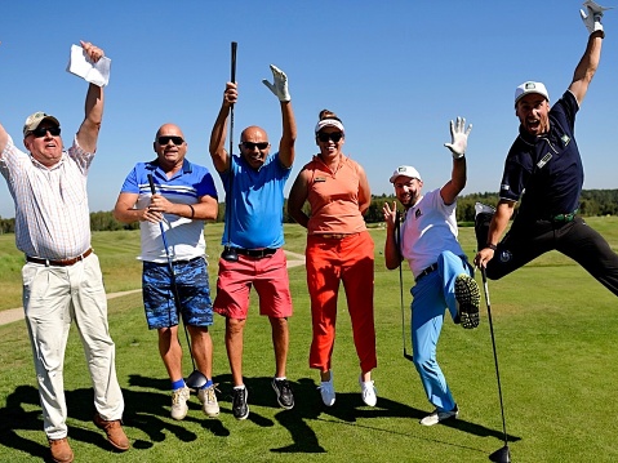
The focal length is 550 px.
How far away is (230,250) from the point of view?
5.02 metres

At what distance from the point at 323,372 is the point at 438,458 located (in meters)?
1.63

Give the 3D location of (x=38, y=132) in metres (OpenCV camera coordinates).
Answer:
(-2.02, -0.74, 4.16)

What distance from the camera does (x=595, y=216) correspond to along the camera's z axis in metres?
55.5

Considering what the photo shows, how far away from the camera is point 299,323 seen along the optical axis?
348 inches

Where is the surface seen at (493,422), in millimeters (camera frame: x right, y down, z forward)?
(1536, 1589, 4504)

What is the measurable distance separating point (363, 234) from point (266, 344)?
276 centimetres

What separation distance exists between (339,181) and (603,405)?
3095 millimetres

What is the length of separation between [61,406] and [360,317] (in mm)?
2660

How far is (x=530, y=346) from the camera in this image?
22.5 ft

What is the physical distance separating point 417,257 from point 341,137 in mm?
1358

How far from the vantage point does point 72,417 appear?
505 cm

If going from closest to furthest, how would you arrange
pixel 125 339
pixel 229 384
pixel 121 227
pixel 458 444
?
pixel 458 444 → pixel 229 384 → pixel 125 339 → pixel 121 227

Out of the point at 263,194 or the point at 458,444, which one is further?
the point at 263,194

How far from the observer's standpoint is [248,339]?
25.2 feet

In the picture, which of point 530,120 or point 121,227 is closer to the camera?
point 530,120

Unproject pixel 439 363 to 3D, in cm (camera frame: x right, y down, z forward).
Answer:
(149, 150, 620)

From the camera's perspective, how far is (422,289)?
4746 mm

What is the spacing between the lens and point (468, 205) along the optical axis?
41694 mm

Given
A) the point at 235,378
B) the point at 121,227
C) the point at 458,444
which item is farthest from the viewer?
the point at 121,227

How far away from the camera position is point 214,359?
22.9ft

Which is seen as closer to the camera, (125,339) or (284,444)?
(284,444)

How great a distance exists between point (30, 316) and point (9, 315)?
16830mm
